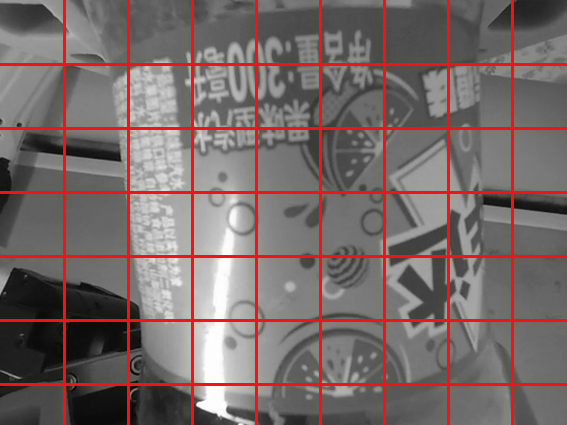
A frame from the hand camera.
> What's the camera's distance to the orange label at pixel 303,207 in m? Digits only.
0.054
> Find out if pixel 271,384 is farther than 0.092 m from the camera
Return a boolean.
false
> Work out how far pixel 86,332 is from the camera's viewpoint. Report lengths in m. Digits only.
0.212
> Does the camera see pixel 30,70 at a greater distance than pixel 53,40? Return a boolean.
true
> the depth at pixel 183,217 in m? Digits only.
0.060
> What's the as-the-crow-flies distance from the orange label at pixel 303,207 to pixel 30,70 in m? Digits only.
0.415
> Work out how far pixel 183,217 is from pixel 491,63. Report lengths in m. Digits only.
0.699
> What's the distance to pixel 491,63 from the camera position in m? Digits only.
0.627
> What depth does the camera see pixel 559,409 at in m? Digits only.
0.603
